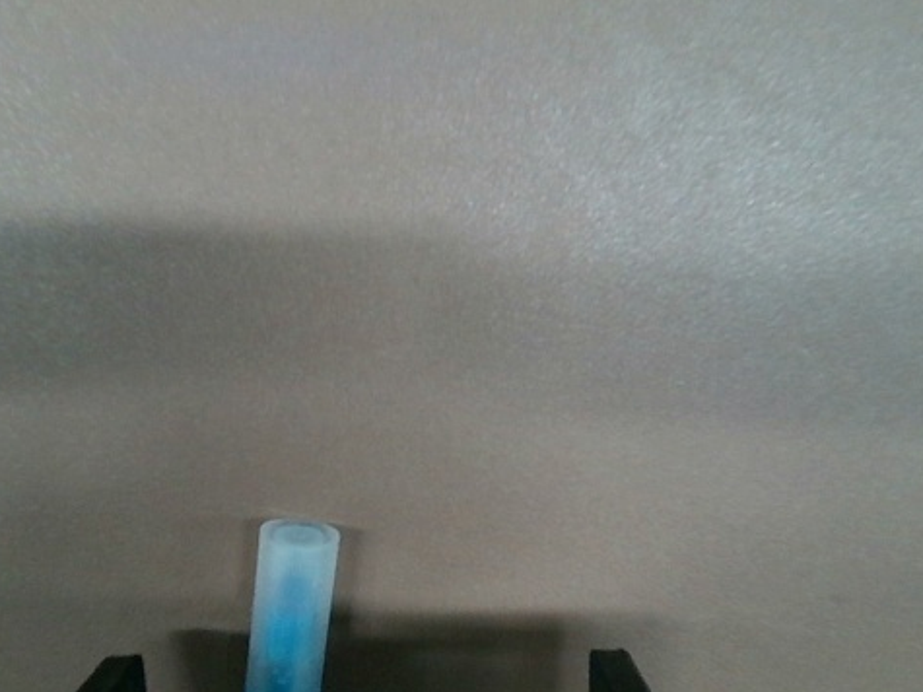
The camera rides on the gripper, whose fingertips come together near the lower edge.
the blue marker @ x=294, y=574 lateral side relative to the gripper ... left
the blue marker camera depth (mm) ... 143
